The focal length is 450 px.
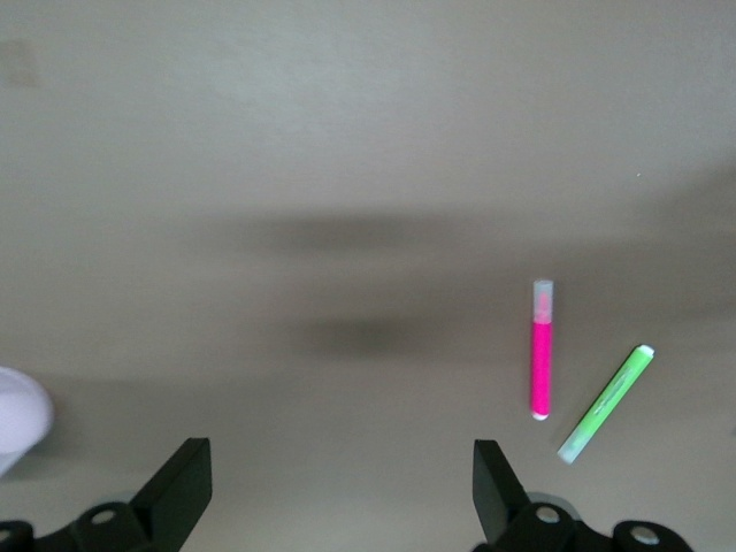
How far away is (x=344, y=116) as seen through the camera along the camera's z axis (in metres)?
0.331

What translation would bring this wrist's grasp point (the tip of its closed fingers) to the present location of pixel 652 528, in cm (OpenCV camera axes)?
(7.1, -0.9, -6.9)

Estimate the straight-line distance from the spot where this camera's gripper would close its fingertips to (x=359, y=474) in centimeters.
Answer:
28.5

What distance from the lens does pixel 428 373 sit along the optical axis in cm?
39.7

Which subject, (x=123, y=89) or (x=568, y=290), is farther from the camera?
(x=568, y=290)

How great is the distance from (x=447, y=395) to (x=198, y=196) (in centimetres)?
27.1

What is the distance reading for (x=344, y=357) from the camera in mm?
386

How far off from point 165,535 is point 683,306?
1.439 feet

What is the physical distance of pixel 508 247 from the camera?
370mm

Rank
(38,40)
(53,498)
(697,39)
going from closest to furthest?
(38,40)
(697,39)
(53,498)

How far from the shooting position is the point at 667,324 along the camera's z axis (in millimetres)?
401

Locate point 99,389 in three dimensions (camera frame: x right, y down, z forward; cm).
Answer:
(-23.2, 9.2, 37.7)

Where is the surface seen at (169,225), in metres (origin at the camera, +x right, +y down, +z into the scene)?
(-0.156, -0.043, 0.344)

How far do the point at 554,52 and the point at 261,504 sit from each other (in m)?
0.464

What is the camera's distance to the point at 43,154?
322mm

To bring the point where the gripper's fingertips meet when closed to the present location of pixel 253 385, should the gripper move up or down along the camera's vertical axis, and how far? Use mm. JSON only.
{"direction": "down", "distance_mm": 29}

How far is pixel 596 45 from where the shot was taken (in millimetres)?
330

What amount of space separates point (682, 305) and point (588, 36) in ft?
0.804

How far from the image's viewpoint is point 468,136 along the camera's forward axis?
1.122 feet

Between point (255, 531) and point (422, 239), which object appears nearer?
point (422, 239)

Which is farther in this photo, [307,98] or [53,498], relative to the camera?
[53,498]

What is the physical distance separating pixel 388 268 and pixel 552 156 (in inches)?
6.20

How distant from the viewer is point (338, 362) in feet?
1.271

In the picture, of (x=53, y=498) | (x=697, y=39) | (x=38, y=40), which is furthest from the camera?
(x=53, y=498)

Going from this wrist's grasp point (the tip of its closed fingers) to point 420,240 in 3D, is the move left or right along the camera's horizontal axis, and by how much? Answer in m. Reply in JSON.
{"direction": "right", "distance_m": 0.050}

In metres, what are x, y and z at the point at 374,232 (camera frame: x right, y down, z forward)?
(0.002, -0.039, 0.358)

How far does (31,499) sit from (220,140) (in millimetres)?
367
